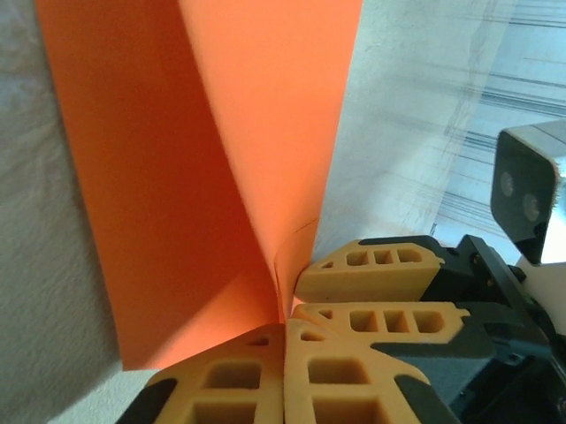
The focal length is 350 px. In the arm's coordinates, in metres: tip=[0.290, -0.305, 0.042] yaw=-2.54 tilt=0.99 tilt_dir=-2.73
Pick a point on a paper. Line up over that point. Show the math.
Paper: pixel (222, 133)
Where the gripper would land: (217, 297)
Error right in the picture ≈ 0.009 m
Error up in the picture ≈ 0.050 m
Picture right, in the arm's axes = (cos(yaw), sin(yaw)) = (cos(-2.54), sin(-2.54)) = (-0.824, -0.566)
Picture up, in the arm's axes = (-sin(yaw), cos(yaw)) = (0.566, -0.824)
Move = error right * picture right + error up * picture up = 0.009 * (-0.824, -0.566) + 0.050 * (0.566, -0.824) = (0.021, -0.046) m
New position = tip + move = (0.290, -0.305) + (0.021, -0.046) = (0.311, -0.351) m
Distance to move = sqrt(0.021^2 + (-0.046)^2) = 0.051 m
Lined up before the move (within 0.02 m)? 0.051 >= 0.02, so no
